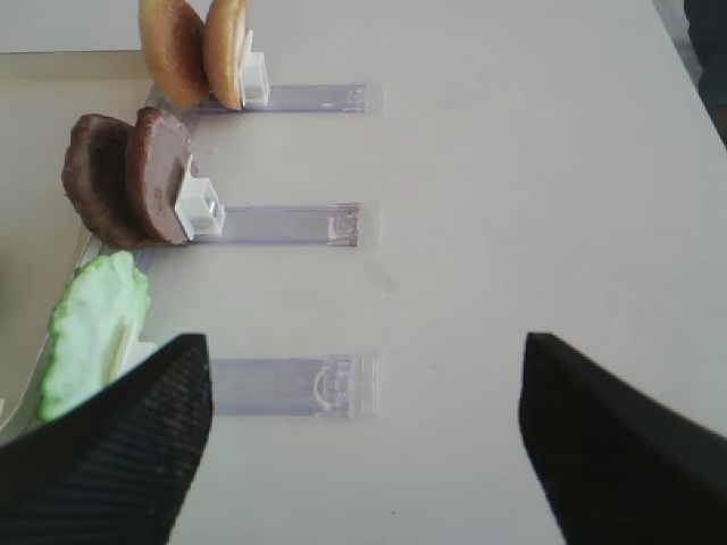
[request] Is the dark brown round patty located at 160,142 less than 13 cm from the gripper's fingertips?
[reply] no
